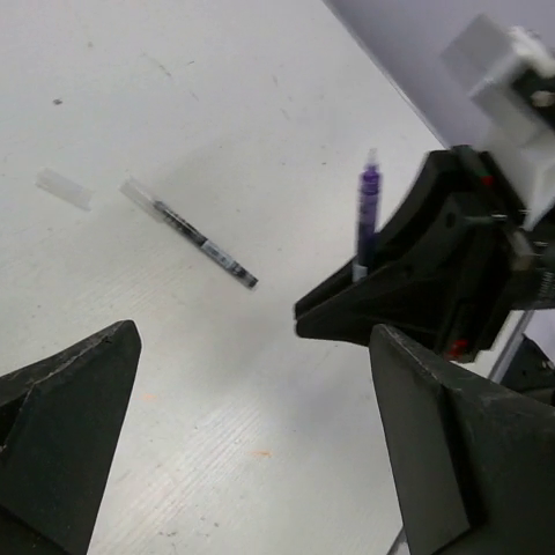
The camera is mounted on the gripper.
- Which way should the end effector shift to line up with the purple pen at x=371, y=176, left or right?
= right
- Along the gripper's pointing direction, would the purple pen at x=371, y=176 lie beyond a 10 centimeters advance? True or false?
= false
